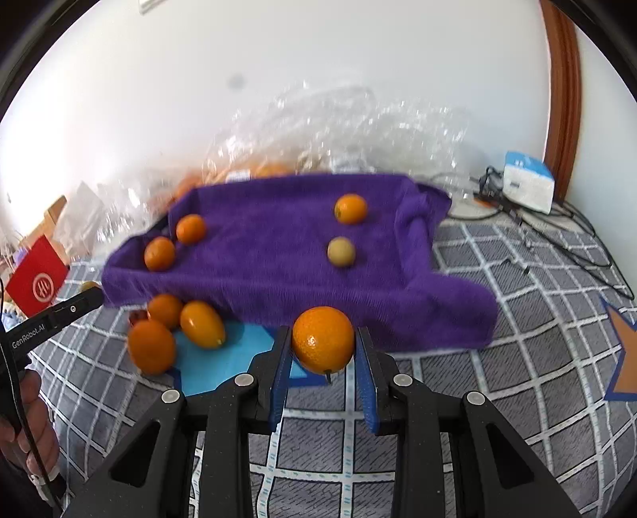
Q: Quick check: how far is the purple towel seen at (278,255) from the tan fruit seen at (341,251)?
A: 2.7 inches
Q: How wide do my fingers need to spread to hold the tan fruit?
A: 0.9 inches
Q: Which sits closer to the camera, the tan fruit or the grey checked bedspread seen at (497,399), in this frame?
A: The grey checked bedspread
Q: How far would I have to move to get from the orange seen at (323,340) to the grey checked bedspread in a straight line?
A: 4.7 inches
